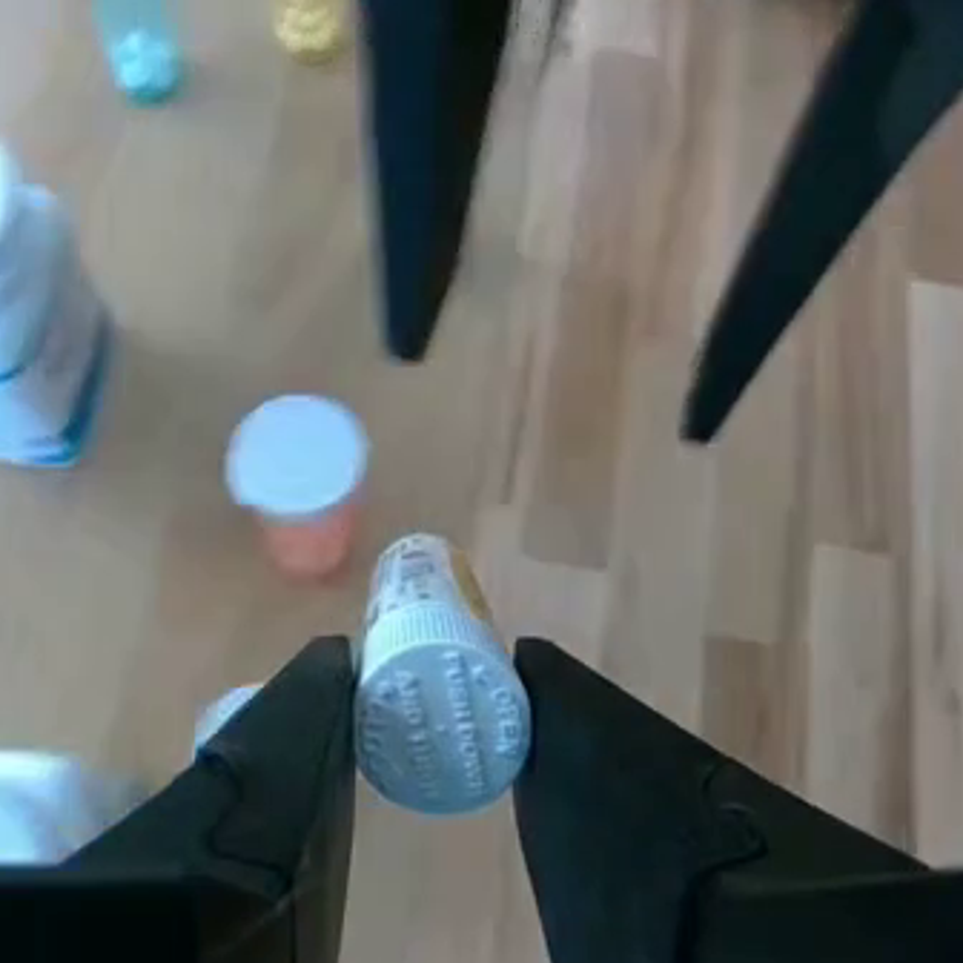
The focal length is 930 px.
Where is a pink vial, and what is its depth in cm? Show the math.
Pixel: (302, 442)
Endpoints: (230, 487), (359, 487)
Size in the image = 359 - 230 = 129 px
True size ~ 2.7 cm
Depth = focal length * true size / size in the image = 930 * 2.7 / 129 = 19.5 cm
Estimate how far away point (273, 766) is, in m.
0.072
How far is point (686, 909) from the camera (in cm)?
6.1
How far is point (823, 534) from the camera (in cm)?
40.6
